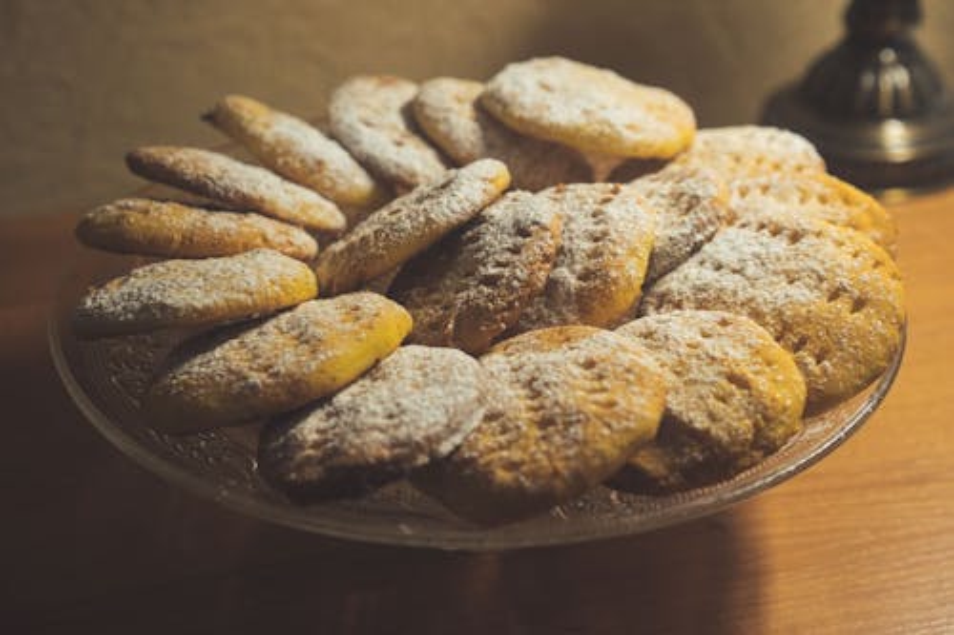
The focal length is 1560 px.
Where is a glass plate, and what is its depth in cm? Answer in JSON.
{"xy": [394, 502], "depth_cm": 49.0}
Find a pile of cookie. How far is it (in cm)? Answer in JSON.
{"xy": [502, 286], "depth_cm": 55.0}
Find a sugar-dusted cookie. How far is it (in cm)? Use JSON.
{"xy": [273, 363], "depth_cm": 50.7}
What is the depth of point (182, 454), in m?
0.52
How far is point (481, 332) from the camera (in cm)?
54.9
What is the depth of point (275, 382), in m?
0.50
